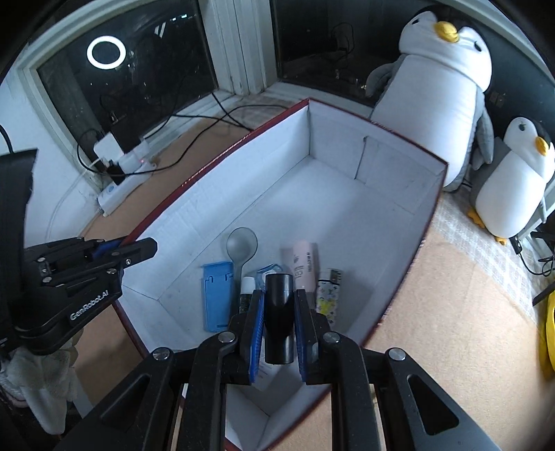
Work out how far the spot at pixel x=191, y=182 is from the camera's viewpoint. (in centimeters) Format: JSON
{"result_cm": 17.7}
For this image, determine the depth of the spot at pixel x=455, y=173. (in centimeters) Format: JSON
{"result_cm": 21.9}
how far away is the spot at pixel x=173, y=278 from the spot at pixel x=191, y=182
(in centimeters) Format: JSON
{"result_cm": 12.2}
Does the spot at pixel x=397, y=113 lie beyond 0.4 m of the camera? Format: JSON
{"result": false}
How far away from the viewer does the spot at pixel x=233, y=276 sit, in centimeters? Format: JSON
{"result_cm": 23.1}
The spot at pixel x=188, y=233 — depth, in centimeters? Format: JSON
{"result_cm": 21.3}
